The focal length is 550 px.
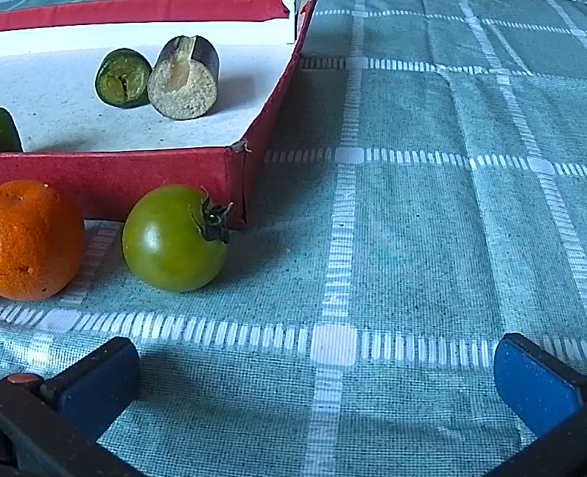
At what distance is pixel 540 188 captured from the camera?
219 mm

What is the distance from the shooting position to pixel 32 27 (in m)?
0.348

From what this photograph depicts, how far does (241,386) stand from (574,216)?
0.484ft

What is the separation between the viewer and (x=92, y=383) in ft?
0.347

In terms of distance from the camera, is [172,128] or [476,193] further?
[172,128]

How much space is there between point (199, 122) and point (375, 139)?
8.7cm

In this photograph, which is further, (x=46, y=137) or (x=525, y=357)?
(x=46, y=137)

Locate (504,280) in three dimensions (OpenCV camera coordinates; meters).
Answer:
(0.072, 0.015, 0.179)

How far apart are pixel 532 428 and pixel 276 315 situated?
0.283 feet

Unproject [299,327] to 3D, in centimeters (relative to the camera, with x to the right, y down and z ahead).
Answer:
(0.2, 2.7, 16.7)

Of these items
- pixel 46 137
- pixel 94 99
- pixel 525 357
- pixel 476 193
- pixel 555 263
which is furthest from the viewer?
pixel 94 99

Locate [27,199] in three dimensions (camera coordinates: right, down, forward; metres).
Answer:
(-0.088, -0.012, 0.168)

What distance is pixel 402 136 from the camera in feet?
0.829

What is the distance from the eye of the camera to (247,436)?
5.53 inches

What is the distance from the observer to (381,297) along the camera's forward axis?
0.176 meters

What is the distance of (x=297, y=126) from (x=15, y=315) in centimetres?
15.6

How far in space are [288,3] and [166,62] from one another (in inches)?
4.49

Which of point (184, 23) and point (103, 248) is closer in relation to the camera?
point (103, 248)

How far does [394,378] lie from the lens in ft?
0.501

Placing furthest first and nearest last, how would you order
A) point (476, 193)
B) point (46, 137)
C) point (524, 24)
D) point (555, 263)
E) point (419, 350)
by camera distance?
point (524, 24) > point (46, 137) > point (476, 193) > point (555, 263) > point (419, 350)

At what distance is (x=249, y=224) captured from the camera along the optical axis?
0.207m

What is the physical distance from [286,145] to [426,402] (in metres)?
0.142

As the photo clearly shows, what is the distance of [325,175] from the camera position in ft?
0.754
